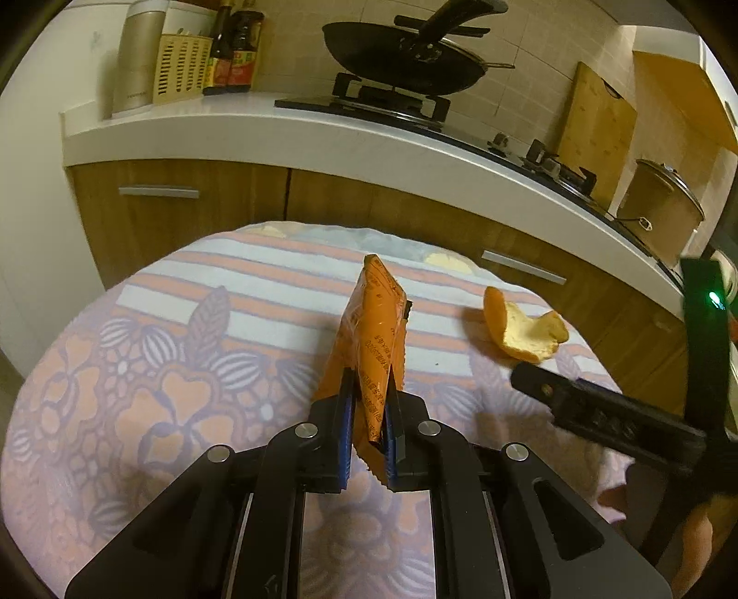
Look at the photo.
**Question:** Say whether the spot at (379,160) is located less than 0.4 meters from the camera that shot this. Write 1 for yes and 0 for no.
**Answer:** 1

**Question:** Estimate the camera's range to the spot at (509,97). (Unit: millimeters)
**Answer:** Approx. 592 millimeters

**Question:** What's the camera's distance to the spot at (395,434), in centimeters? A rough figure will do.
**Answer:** Approx. 8 centimeters

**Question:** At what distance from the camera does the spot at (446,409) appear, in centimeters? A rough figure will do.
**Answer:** Approx. 17 centimeters

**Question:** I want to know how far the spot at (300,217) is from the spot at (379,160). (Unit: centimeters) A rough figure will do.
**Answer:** Approx. 11 centimeters

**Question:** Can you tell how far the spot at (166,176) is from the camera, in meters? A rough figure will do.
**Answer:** Approx. 0.25 meters

